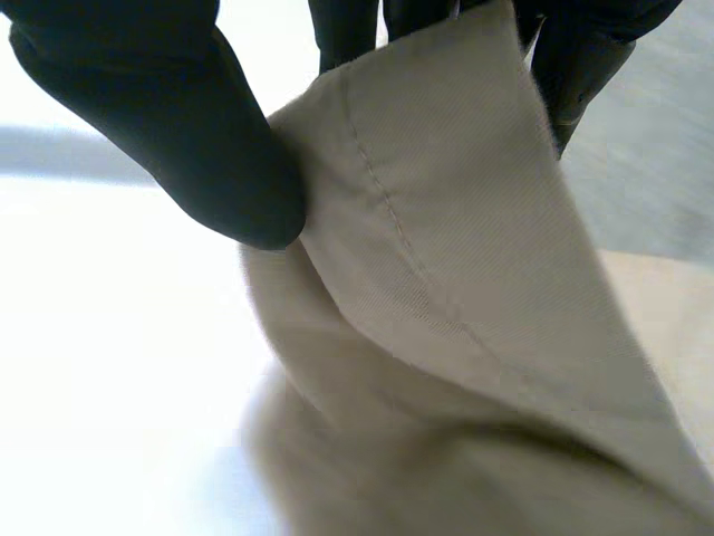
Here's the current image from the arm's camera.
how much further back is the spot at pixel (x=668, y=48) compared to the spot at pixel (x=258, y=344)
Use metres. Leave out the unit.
0.139
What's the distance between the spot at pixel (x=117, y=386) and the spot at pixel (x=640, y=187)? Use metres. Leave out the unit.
0.614
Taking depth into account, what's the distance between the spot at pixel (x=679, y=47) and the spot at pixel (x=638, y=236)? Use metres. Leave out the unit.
0.224
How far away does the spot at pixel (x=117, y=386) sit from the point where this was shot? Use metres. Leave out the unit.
0.330
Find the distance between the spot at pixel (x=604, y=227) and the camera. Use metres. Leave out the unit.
0.585
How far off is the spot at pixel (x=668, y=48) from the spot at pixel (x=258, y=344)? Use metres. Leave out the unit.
0.579
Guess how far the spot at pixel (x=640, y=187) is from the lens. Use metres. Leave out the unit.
0.549
